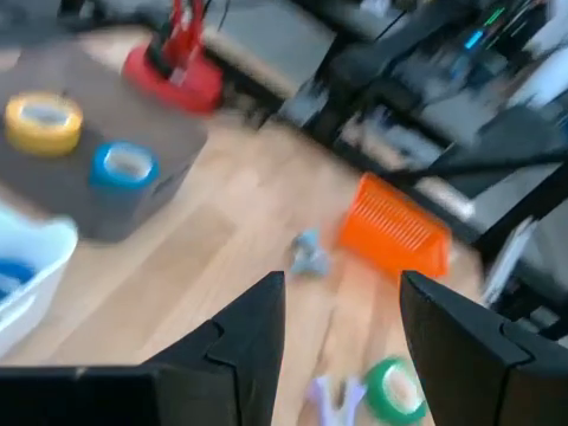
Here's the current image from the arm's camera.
Operator: For a straight-on approach to the yellow roll at 44,116, what lateral and vertical repositioning does the gripper need first in centimetres? Reply in plain English.
Robot: The move is 26.7 cm to the left and 2.1 cm up.
Operator: fingertips to the blue roll at 126,163 under 50 cm?
Robot: yes
Operator: Tell me the along-axis distance from the gripper's tips to the yellow roll at 44,116. Answer in centimetres. Reply in plain English.
Robot: Around 28.5 cm forward.
